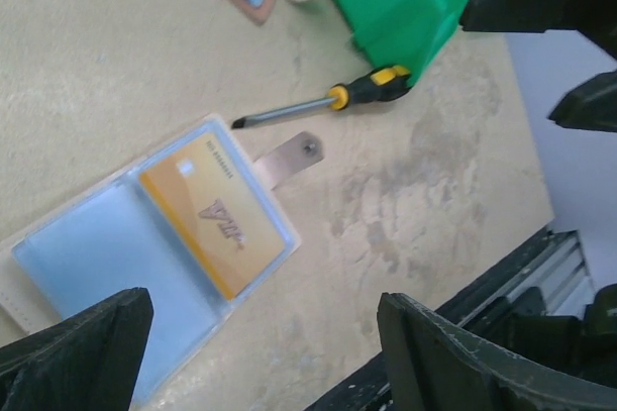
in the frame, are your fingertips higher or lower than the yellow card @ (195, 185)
lower
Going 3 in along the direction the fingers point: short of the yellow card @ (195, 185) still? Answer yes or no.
yes
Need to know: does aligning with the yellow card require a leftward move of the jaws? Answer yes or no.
yes
